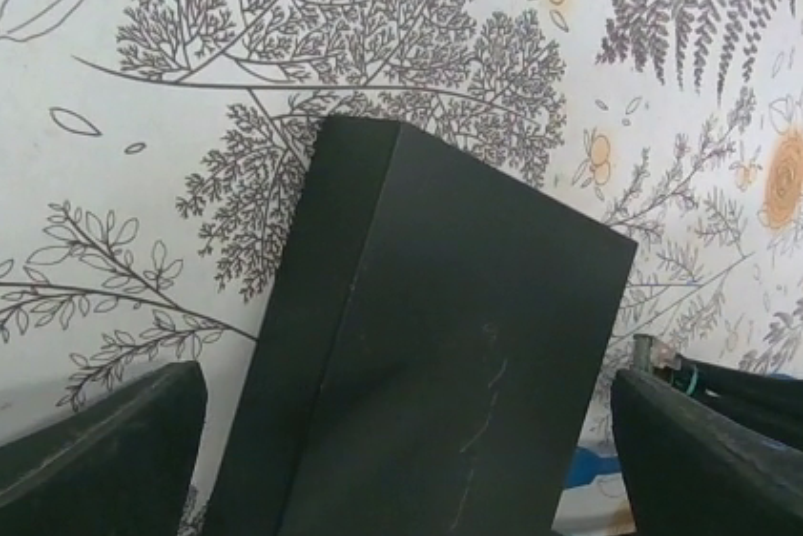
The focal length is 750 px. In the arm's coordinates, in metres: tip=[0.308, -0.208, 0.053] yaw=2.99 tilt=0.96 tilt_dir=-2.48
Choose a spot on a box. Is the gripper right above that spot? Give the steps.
Box: at (409, 458)
Where the gripper would land: (379, 373)
Gap right in the picture ~ 0.009 m
Gap up in the picture ~ -0.022 m
Picture right, in the arm's axes = (cos(yaw), sin(yaw)) = (cos(2.99), sin(2.99)) = (-0.989, 0.151)
Picture up, in the arm's axes = (-sin(yaw), cos(yaw)) = (-0.151, -0.989)
Move = gap right * picture right + gap up * picture up = 0.009 * (-0.989, 0.151) + (-0.022) * (-0.151, -0.989) = (-0.006, 0.023) m
New position = tip + move = (0.308, -0.208) + (-0.006, 0.023) = (0.302, -0.185) m
Length of the move = sqrt((-0.006)**2 + 0.023**2) = 0.024 m
Lined up (within 0.02 m)? 0.024 >= 0.02, so no
